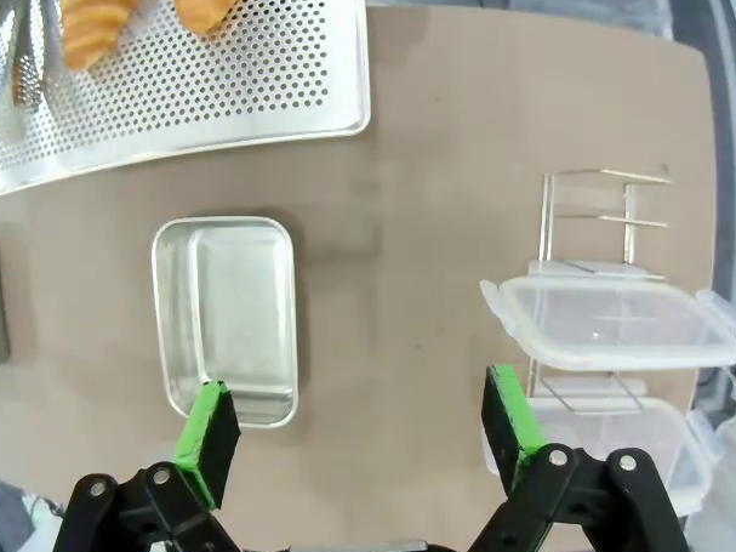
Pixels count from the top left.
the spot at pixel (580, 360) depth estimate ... 0.24 m
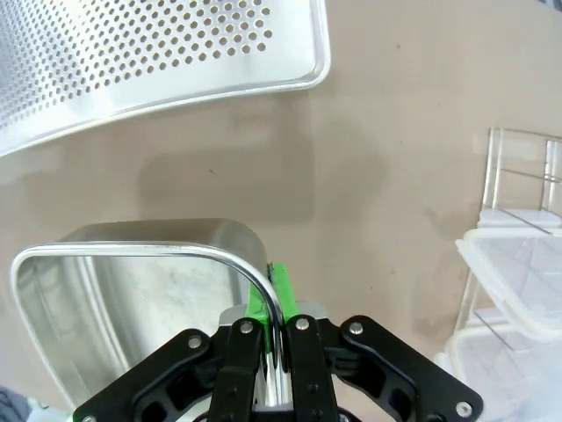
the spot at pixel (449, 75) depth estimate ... 0.25 m
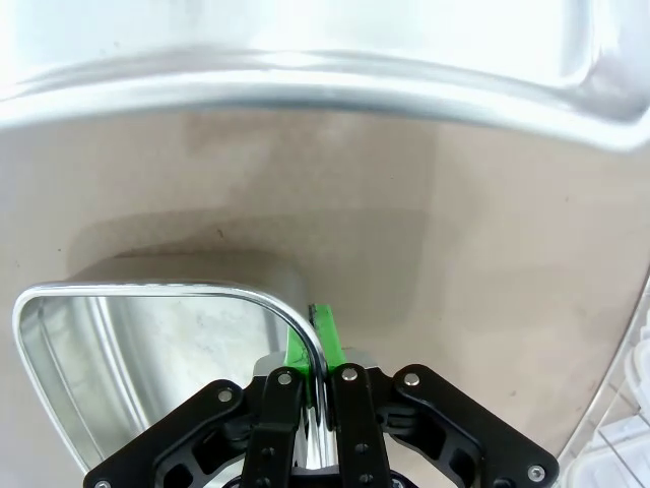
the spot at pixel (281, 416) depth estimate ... 0.09 m
